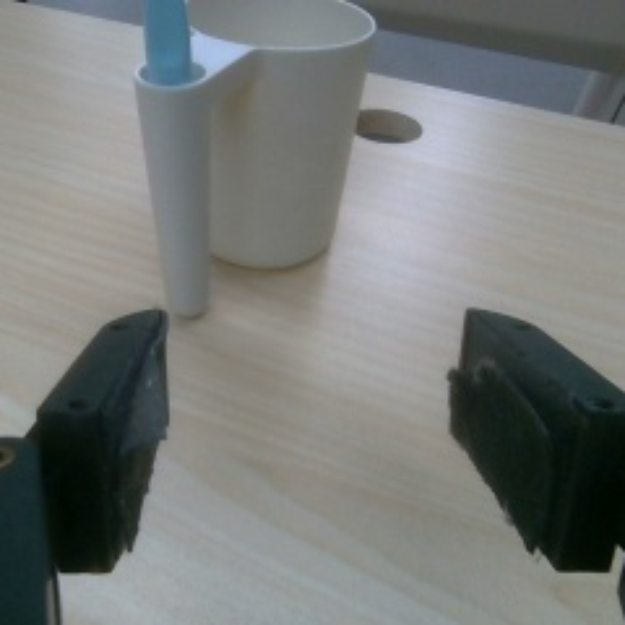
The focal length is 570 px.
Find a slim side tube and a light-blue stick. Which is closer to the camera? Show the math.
Slim side tube: at (178, 196), depth ≈ 18.3 cm
Light-blue stick: at (167, 40), depth ≈ 15.3 cm
Comparison: 15.3 < 18.3
Closer: light-blue stick
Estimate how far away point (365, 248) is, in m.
0.269
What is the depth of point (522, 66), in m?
1.832
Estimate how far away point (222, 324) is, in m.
0.228
